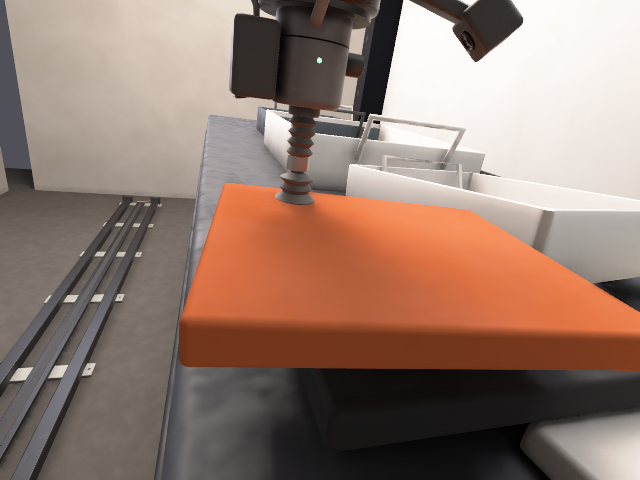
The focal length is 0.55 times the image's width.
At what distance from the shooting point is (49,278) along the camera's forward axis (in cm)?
172.1

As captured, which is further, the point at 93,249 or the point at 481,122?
the point at 93,249

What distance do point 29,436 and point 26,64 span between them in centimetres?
264.4

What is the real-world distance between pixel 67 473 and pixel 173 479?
3.562ft

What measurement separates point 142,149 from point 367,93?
1.97 metres

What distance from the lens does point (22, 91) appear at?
256.1cm

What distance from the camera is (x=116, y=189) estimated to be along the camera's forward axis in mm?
2975

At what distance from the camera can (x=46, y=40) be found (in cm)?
248.6

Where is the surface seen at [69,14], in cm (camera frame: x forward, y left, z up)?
(246.5, 172.3, 155.1)

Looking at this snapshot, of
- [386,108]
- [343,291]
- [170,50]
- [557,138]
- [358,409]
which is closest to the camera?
[343,291]

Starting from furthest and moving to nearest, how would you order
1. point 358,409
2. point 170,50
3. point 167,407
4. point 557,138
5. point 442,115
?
1. point 170,50
2. point 442,115
3. point 557,138
4. point 167,407
5. point 358,409

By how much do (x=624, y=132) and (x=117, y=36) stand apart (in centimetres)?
304.1

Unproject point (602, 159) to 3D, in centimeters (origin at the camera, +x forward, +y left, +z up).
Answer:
(84.5, -66.6, 19.0)

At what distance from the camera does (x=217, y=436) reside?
174 millimetres

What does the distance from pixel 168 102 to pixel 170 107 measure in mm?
38

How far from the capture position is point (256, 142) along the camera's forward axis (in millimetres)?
1128

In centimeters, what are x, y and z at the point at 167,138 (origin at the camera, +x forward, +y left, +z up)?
(292.7, 124.6, 82.9)

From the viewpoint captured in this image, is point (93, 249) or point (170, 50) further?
point (170, 50)

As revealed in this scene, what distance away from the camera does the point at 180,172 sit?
305.5cm

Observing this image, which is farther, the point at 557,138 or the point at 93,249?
the point at 93,249

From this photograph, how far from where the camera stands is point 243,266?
0.13 meters

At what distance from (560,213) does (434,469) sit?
0.689ft

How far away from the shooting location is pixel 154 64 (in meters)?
2.71
